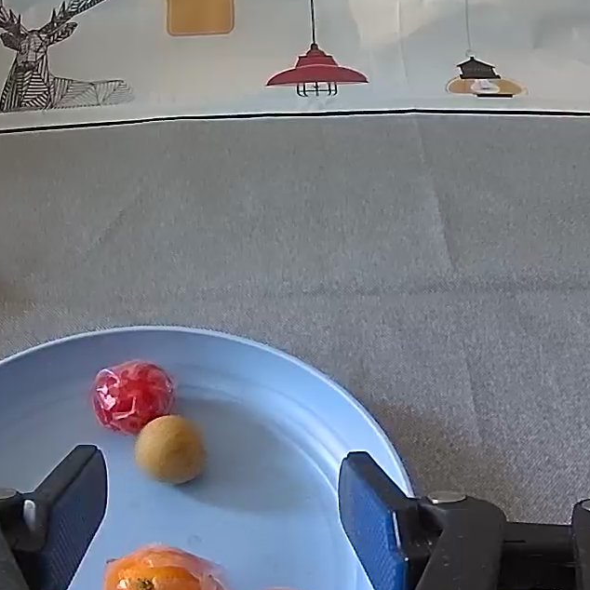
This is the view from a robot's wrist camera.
Input: Would you be wrong to say the red netted fruit @ (134,392) is in neither the centre nor the right of the picture?
Output: No
Input: From which side should air be blown at the red netted fruit @ (134,392) to move it away from the photo's middle, right or left?
Output: Right
